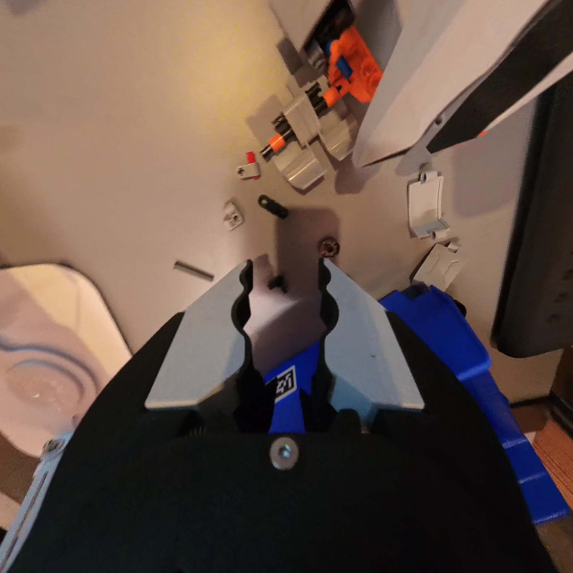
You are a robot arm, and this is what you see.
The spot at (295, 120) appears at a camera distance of 142 mm.
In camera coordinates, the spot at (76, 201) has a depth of 167 mm.
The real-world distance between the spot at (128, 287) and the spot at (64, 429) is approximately 194 mm.
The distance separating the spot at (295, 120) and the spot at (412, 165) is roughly 89 mm.
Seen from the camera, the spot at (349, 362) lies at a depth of 73 mm.
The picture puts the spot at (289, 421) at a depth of 172 mm.
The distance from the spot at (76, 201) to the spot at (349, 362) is 206 mm.
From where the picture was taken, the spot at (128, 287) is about 198 mm away.
